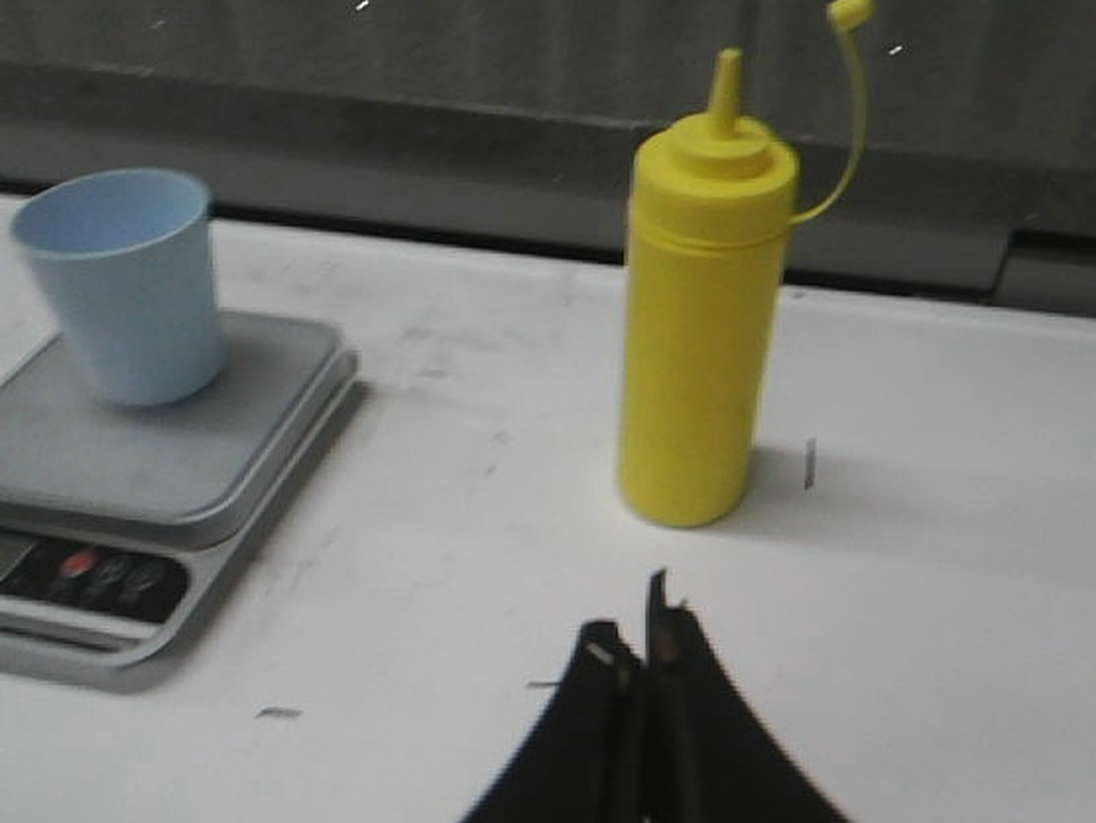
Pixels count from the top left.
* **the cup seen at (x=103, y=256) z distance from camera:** 0.378 meters
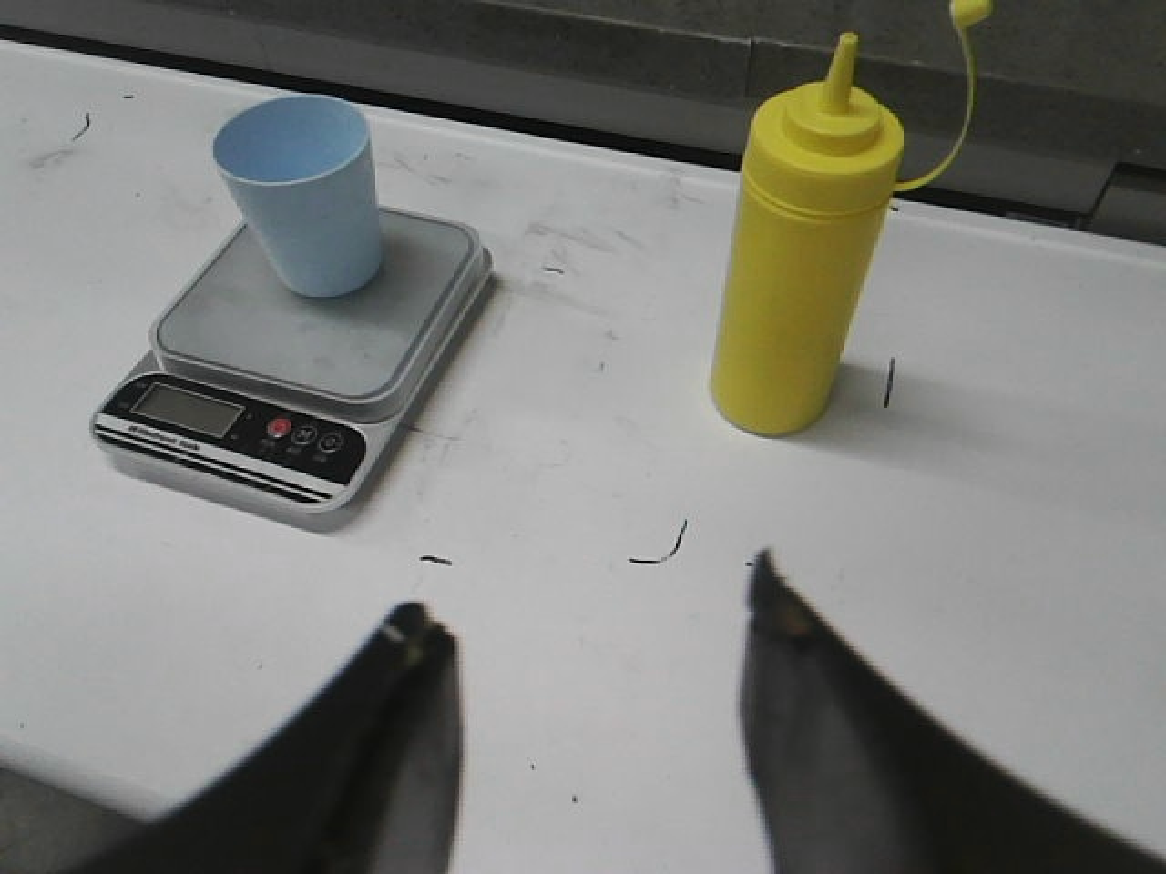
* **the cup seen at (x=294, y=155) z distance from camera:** 0.465 meters
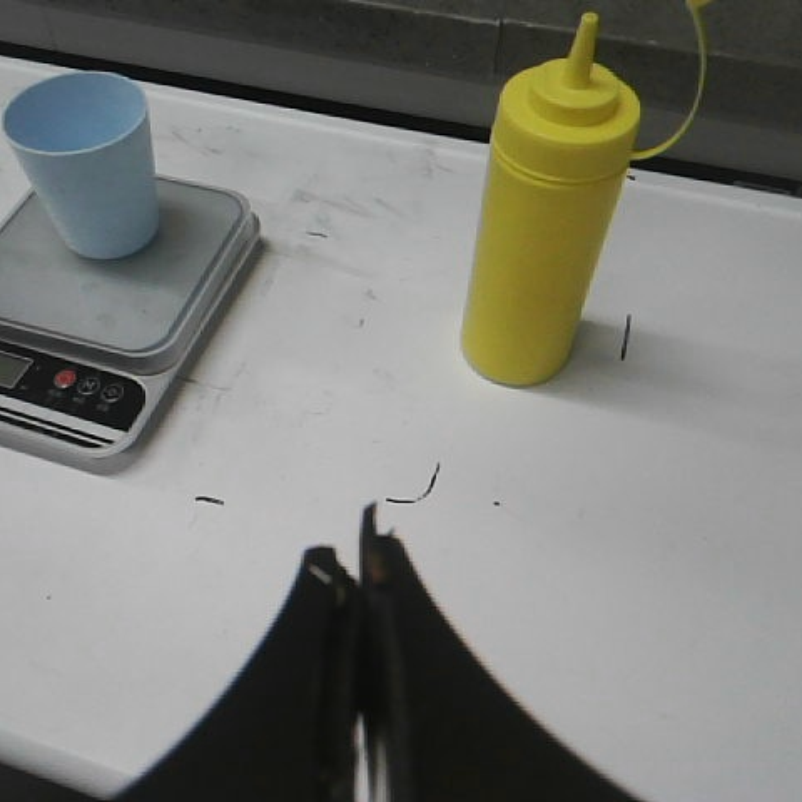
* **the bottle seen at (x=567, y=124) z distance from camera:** 0.348 meters
